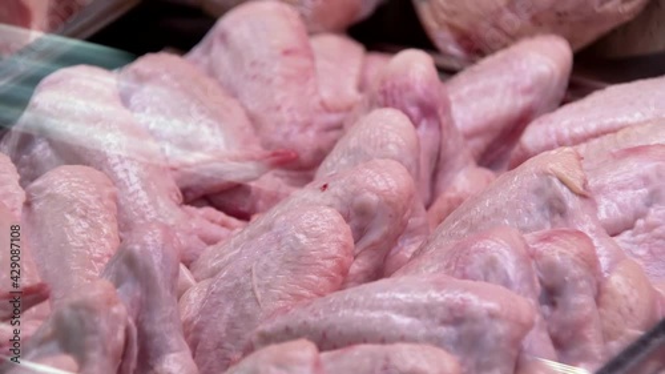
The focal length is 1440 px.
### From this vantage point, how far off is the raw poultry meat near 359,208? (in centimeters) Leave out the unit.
61.4

